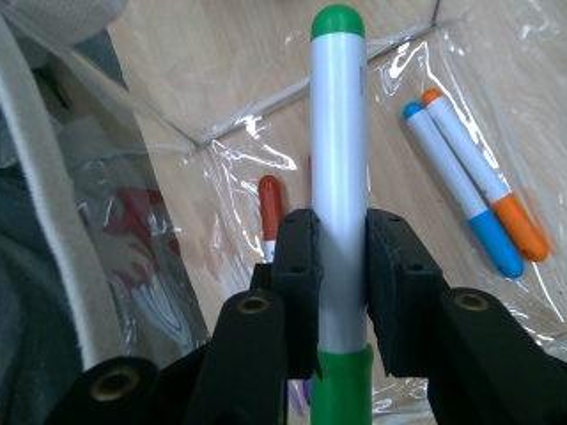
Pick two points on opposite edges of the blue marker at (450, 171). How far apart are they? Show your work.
True span ≈ 13.2 cm
Endpoints: (409, 105), (517, 276)
Span in pixels = sqrt((517 - 409)^2 + (276 - 105)^2) = 202 px
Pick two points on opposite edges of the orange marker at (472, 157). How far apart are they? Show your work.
True span ≈ 13.4 cm
Endpoints: (427, 91), (542, 259)
Span in pixels = sqrt((542 - 427)^2 + (259 - 91)^2) = 204 px
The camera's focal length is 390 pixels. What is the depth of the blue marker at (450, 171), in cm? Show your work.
Depth = focal length * true span / span in pixels = 390 * 13.2 / 202 = 25.5 cm
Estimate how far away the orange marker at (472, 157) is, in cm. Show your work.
Depth = focal length * true span / span in pixels = 390 * 13.4 / 204 = 25.6 cm
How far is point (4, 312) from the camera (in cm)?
25.1
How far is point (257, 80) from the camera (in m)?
0.295
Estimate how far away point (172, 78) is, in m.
0.305
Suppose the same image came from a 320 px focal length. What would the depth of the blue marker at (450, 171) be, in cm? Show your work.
Depth = focal length * true span / span in pixels = 320 * 13.2 / 202 = 20.9 cm
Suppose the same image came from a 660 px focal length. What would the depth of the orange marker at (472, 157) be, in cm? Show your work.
Depth = focal length * true span / span in pixels = 660 * 13.4 / 204 = 43.4 cm
